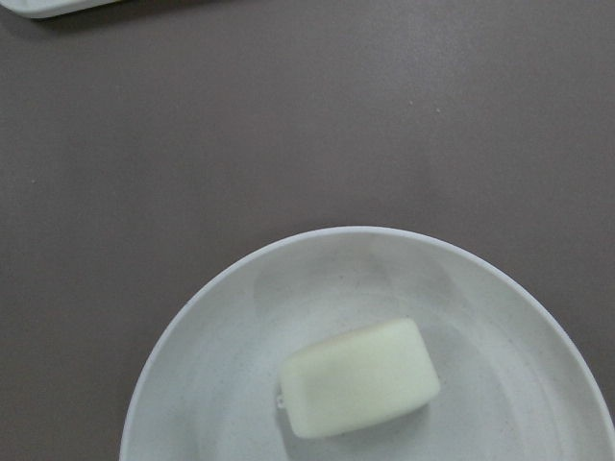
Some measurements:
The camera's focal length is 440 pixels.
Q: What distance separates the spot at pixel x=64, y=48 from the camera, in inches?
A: 10.3in.
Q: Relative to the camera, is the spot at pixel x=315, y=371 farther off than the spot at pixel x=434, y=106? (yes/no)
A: No.
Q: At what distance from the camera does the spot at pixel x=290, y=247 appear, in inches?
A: 7.5in.
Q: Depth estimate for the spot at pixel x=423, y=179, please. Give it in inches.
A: 8.7in.
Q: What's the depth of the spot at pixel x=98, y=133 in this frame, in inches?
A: 9.7in.
